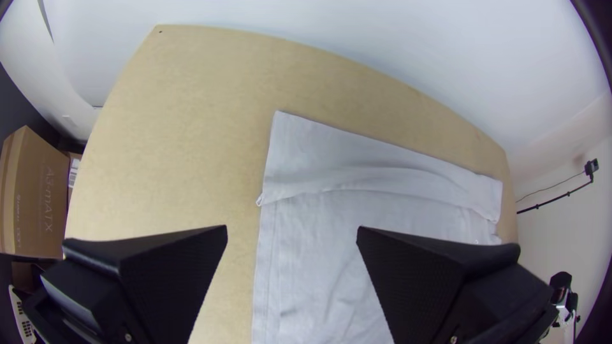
Of the shirt seen at (325, 255) and the point at (281, 311), the one farther from the camera is the shirt seen at (325, 255).
Comparing the point at (472, 116) with the point at (465, 176), the object at greater depth is the point at (472, 116).
Measured from the camera, the point at (365, 206) is 305 millimeters away.
In camera coordinates, the point at (367, 98) has a depth of 382 millimeters.
As the crow flies, the shirt seen at (325, 255) to the point at (465, 176) is 418 millimeters.
The distance from the camera to the point at (315, 113) is 334 millimeters.
In the real scene, the point at (365, 206) and the point at (281, 311) are separated by 186 millimeters, point to point.
